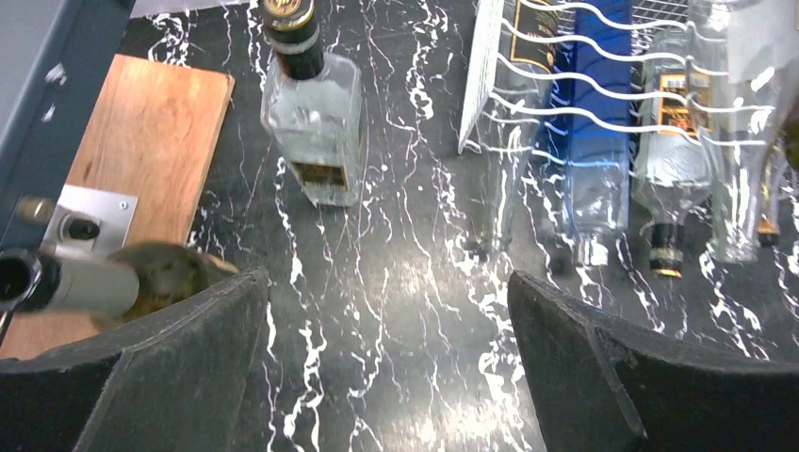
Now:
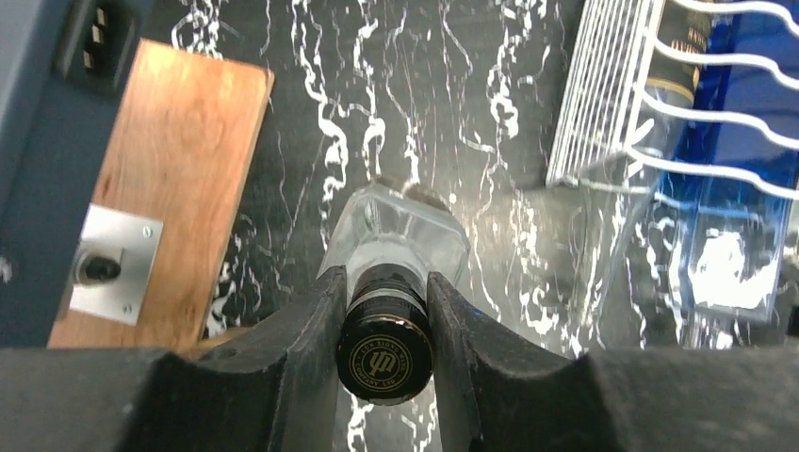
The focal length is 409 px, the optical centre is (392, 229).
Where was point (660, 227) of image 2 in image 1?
[551, 181]
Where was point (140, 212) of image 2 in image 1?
[117, 189]
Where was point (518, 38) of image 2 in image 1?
[428, 47]
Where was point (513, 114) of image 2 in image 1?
[428, 102]
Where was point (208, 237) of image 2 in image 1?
[177, 208]
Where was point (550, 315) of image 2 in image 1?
[472, 257]
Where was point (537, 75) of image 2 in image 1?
[444, 73]
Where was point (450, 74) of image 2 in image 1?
[377, 75]
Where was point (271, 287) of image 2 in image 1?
[233, 248]
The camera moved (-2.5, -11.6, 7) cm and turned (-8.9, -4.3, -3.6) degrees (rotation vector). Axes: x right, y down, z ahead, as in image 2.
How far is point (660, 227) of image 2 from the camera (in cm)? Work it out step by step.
Match in image 1: (551, 181)
Lens distortion: small
Without the rotation = (551, 181) rotated by (8.9, 4.3, 3.6) degrees = (598, 124)
Shift in y = 124 - 227 = -103 px
Pixels from centre = 124 - 229 = -105 px
Depth = (focal length * move down - pixels from centre * move ahead) / shift = (409 * (-11.6) - (-105) * 7) / (-103) = (-4744.4 - (-735)) / (-103) = -4009.4 / (-103) = 38.9 cm
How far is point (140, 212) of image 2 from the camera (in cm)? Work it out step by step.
Match in image 1: (117, 189)
Lens distortion: small
Without the rotation = (117, 189) rotated by (8.9, 4.3, 3.6) degrees = (157, 111)
Shift in y = 111 - 212 = -101 px
Pixels from centre = 111 - 229 = -118 px
Depth = (focal length * move down - pixels from centre * move ahead) / shift = (409 * (-11.6) - (-118) * 7) / (-101) = (-4744.4 - (-826)) / (-101) = -3918.4 / (-101) = 38.8 cm
